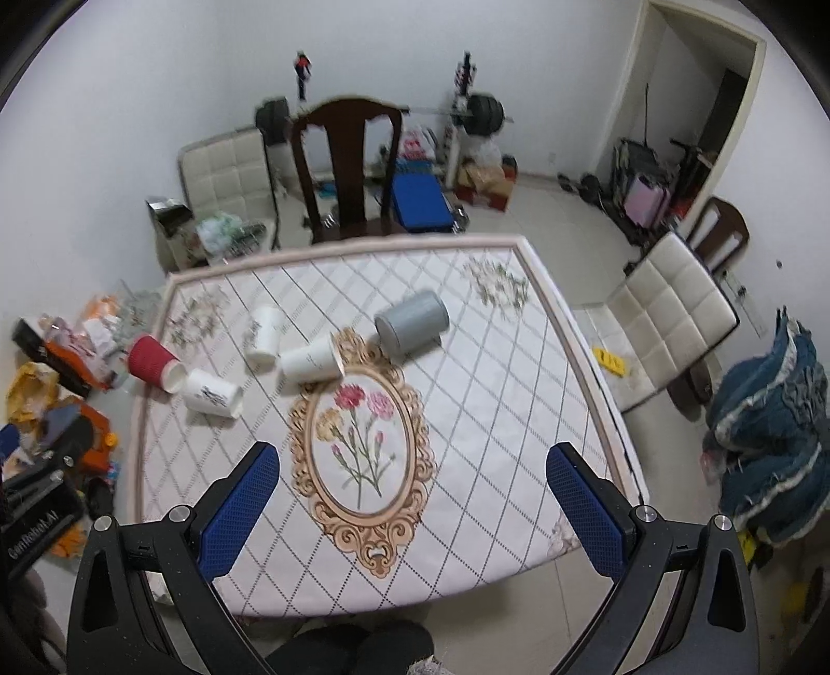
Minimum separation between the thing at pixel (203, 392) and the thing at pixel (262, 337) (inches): 2
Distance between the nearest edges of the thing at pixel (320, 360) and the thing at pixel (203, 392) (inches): 3
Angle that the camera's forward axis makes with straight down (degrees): 35
